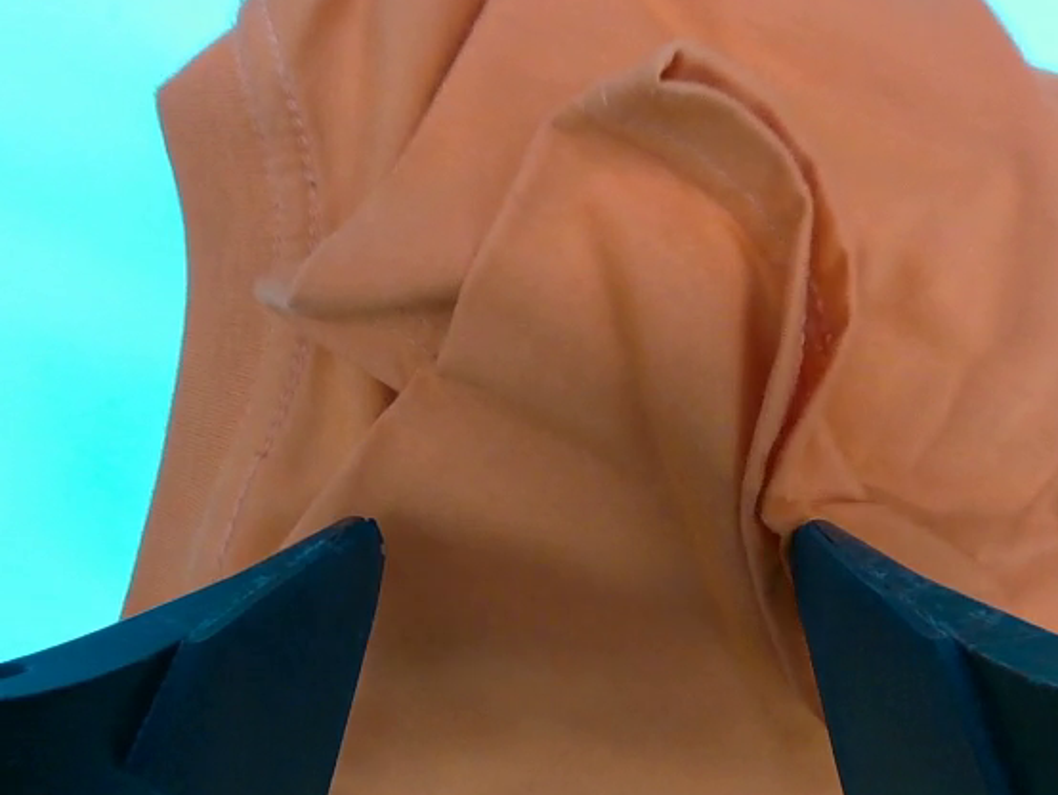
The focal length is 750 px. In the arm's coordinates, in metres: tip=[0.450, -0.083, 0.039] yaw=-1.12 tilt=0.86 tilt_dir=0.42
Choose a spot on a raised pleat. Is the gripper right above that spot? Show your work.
Raised pleat: at (669, 234)
Spot straight below the gripper: (587, 526)
Error right in the picture ≈ 0.017 m
Error up in the picture ≈ 0.058 m
Picture right, in the arm's axes = (cos(yaw), sin(yaw)) = (cos(-1.12), sin(-1.12)) = (0.436, -0.900)
Picture up, in the arm's axes = (-sin(yaw), cos(yaw)) = (0.900, 0.436)
Move = error right · picture right + error up · picture up = 0.017 · (0.436, -0.900) + 0.058 · (0.900, 0.436) = (0.060, 0.010) m
New position = tip + move = (0.450, -0.083) + (0.060, 0.010) = (0.510, -0.073) m
Length of the move = √(0.060² + 0.010²) = 0.061 m
Lined up (within 0.02 m)? 0.061 ≥ 0.02, so no
